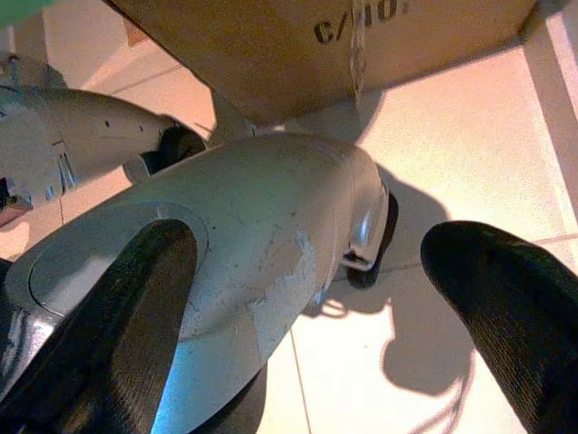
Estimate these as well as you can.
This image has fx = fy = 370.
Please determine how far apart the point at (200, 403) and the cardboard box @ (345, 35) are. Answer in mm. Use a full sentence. The segment joining the point at (200, 403) and the cardboard box @ (345, 35) has a length of 483 mm.
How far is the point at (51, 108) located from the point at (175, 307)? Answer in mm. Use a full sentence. The real-world distance between the point at (51, 108) and the point at (175, 307) is approximately 284 mm.
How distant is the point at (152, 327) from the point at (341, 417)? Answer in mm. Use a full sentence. Between the point at (341, 417) and the point at (152, 327), the distance is 684 mm.
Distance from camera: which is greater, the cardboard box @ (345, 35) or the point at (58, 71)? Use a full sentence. Of the pair the cardboard box @ (345, 35) and the point at (58, 71), the one farther out is the point at (58, 71).
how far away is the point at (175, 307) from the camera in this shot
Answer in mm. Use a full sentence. The scene depth at the point at (175, 307) is 88 mm.
